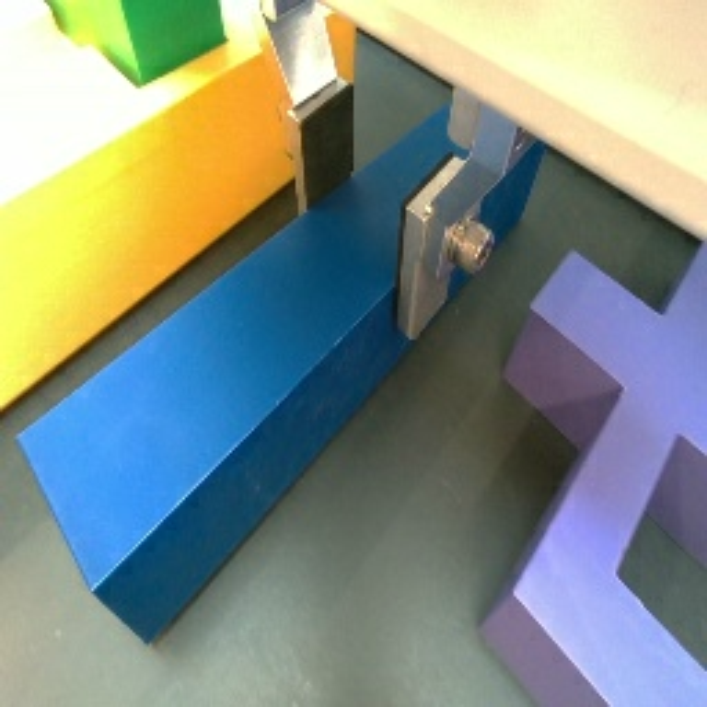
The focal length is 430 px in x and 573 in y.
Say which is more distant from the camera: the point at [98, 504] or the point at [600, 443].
The point at [600, 443]
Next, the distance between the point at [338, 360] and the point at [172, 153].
3.4 inches
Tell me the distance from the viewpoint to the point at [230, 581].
4.9 inches
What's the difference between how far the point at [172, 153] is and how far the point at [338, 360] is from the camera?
1.2 inches
